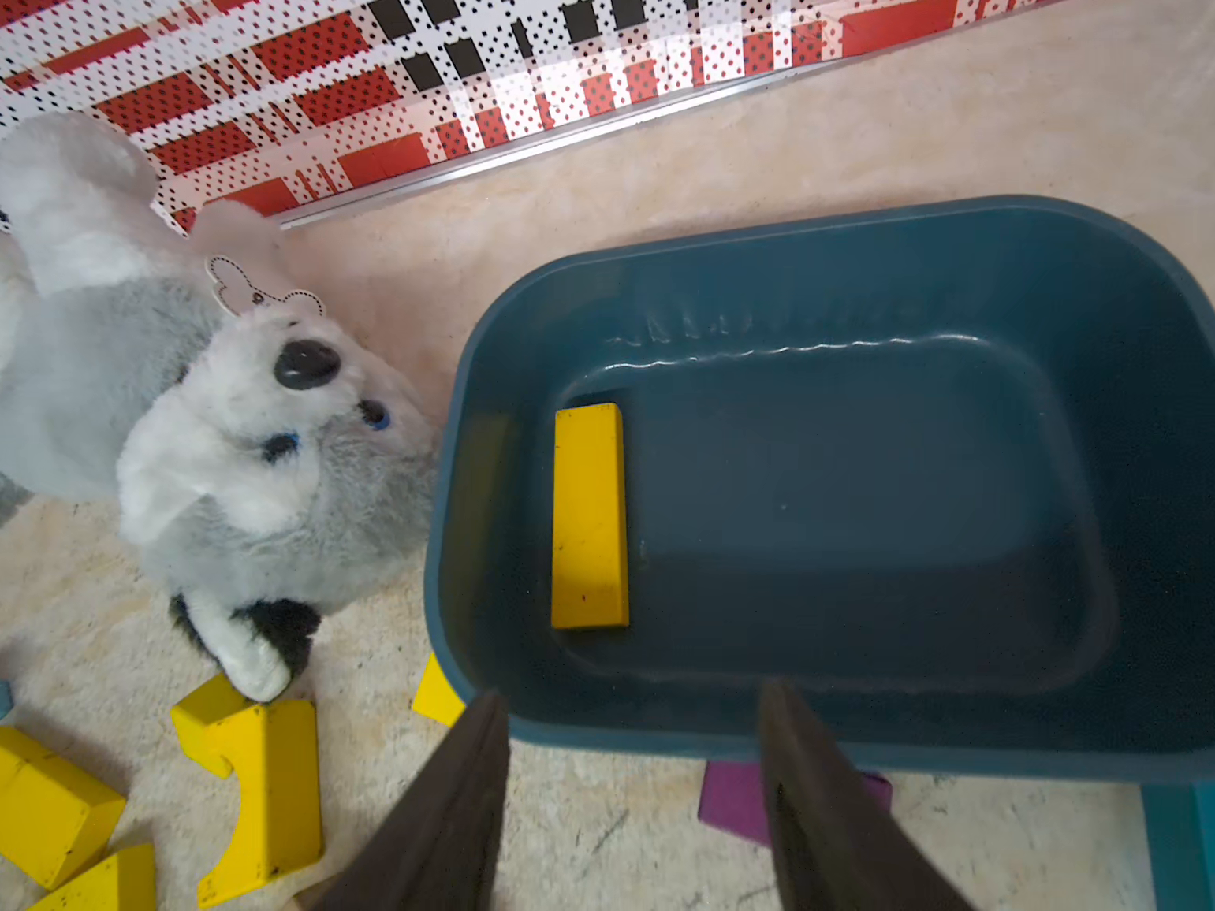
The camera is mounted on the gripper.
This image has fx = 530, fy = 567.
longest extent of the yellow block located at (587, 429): 0.089 m.
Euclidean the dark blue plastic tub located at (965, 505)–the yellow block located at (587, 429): 0.155 m.
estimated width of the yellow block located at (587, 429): 0.031 m.
